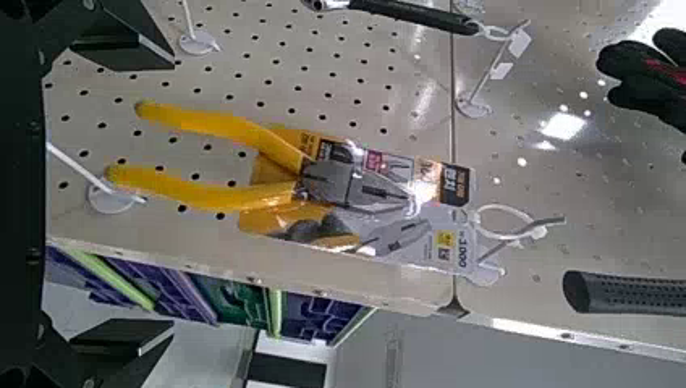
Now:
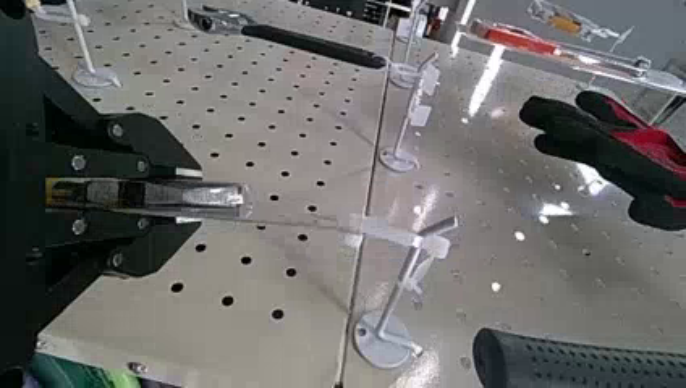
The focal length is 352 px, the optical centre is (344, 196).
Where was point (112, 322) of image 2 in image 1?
[300, 265]
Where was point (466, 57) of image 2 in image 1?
out of view
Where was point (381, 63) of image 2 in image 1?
[475, 30]
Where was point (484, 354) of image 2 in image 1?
[573, 289]
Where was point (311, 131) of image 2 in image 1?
[395, 82]
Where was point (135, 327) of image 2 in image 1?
[315, 267]
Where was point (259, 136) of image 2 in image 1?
[353, 93]
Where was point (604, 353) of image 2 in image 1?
[651, 284]
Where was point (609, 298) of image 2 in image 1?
[646, 223]
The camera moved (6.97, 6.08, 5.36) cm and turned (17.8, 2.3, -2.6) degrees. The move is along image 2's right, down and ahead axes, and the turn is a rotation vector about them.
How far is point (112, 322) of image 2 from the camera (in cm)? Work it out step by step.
Match in image 1: (300, 265)
Lens distortion: small
Corrected for the turn = (300, 265) rotated by (-17.8, -2.3, 2.6) degrees = (273, 388)
Disparity in x = 273 - 112 = 161 px
Pixels from centre = 273 - 344 = -71 px
Depth = (focal length × move right - pixels from centre × move ahead) / disparity = (352 × 6.97 - (-71) × 5.36) / 161 = (2453.44 - (-380.56)) / 161 = 2834 / 161 = 17.6 cm
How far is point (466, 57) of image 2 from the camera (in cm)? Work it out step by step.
Match in image 1: out of view, so can't triangulate
Depth ≈ 57.9 cm
